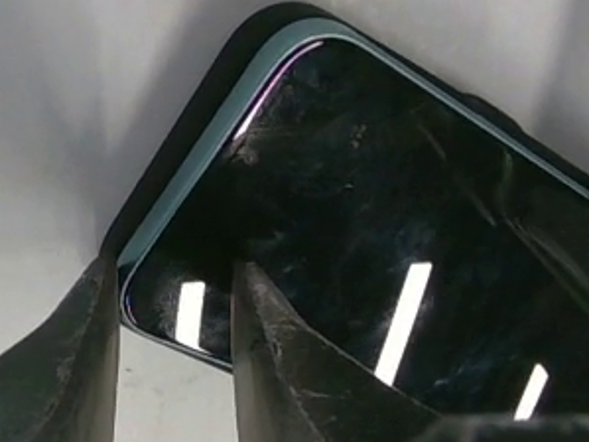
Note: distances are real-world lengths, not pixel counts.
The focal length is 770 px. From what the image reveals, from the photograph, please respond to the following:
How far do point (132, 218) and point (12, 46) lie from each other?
4.0cm

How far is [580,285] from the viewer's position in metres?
0.18

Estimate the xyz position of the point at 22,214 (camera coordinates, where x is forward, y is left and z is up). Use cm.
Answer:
(14.6, 5.4, 0.1)

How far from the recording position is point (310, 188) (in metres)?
0.15

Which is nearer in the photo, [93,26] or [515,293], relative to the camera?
[93,26]

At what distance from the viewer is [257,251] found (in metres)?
0.15

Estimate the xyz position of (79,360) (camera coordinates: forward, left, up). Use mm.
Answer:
(95, 27, -17)

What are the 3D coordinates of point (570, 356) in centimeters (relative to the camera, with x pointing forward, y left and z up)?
(19.4, -6.4, -3.2)

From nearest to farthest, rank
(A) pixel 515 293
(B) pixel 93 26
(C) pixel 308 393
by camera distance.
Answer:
(C) pixel 308 393 → (B) pixel 93 26 → (A) pixel 515 293

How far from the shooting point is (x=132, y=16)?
0.14 metres

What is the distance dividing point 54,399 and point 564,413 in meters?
0.15

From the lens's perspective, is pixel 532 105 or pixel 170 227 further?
pixel 532 105

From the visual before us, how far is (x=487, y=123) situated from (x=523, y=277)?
39 millimetres

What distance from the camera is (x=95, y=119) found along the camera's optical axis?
0.14 m

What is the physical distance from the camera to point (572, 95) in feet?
0.58

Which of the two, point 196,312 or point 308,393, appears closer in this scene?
point 308,393

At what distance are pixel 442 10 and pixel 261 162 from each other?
4.9 centimetres

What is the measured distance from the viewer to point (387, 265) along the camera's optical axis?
0.538 ft

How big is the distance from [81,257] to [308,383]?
0.08 meters

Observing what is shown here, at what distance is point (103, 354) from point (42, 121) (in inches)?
2.11

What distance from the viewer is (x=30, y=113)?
13.8 cm

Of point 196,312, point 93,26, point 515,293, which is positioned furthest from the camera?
point 515,293

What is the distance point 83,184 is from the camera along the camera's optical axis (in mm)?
148
